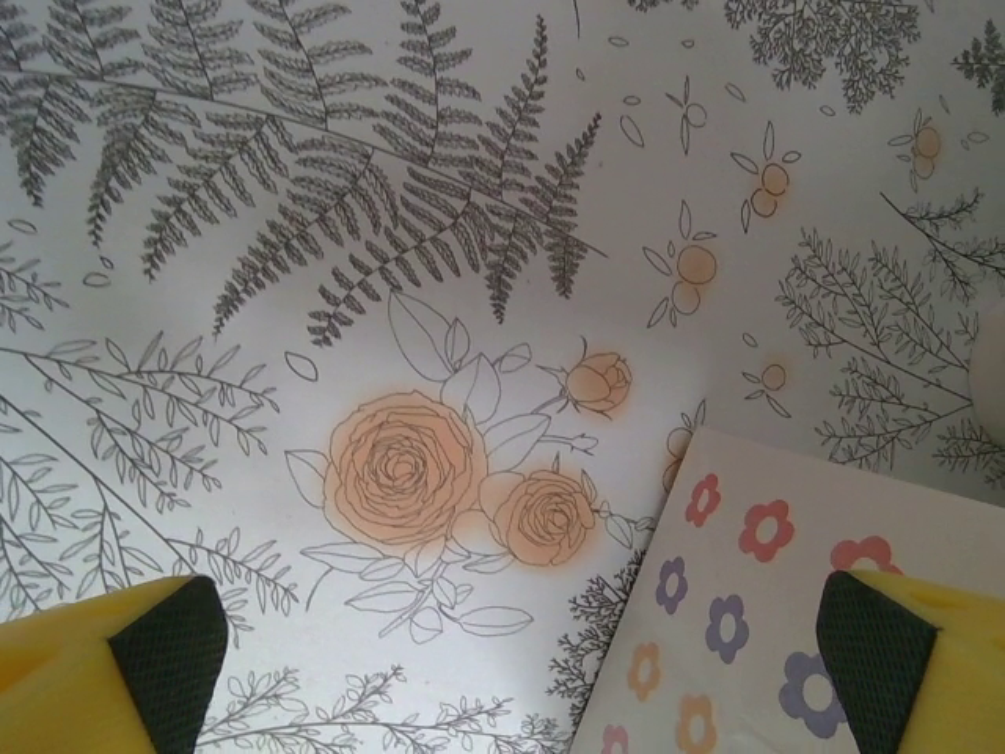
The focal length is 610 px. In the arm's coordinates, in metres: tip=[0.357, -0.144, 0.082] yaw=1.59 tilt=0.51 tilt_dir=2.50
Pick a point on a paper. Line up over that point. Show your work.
Paper: pixel (713, 666)
Going straight down, the gripper lands at: (432, 500)
Gap right in the picture ≈ 0.053 m
Gap up in the picture ≈ -0.033 m
Picture right, in the arm's axes = (cos(yaw), sin(yaw)) = (cos(1.59), sin(1.59)) = (-0.019, 1.000)
Picture up, in the arm's axes = (-sin(yaw), cos(yaw)) = (-1.000, -0.019)
Move = gap right * picture right + gap up * picture up = 0.053 * (-0.019, 1.000) + (-0.033) * (-1.000, -0.019) = (0.032, 0.054) m
New position = tip + move = (0.357, -0.144) + (0.032, 0.054) = (0.389, -0.090) m
Length of the move = sqrt(0.032^2 + 0.054^2) = 0.063 m
Lined up already (within 0.02 m)? 0.063 >= 0.02, so no
